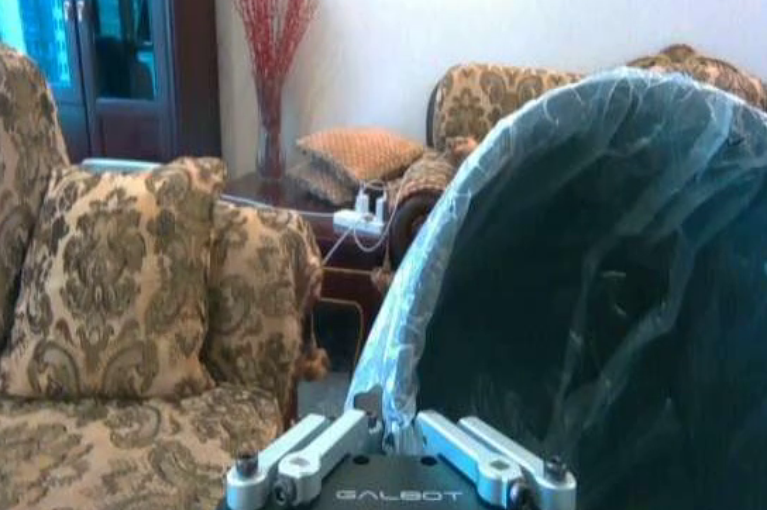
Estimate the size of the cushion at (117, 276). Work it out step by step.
Physical span ≈ 38.0 cm
Edge pixels: (22, 271), (205, 282)
Span in the image = sqrt((205 - 22)^2 + (282 - 271)^2) = 183 px
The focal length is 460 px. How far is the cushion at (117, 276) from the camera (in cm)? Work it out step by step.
Depth = focal length * physical span / span in the image = 460 * 38.0 / 183 = 95.5 cm
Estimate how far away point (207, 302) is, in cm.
94.3
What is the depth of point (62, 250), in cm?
92.0
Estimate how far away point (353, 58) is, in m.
2.243
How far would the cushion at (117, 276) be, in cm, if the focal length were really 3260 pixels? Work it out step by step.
Depth = focal length * physical span / span in the image = 3260 * 38.0 / 183 = 676.9 cm
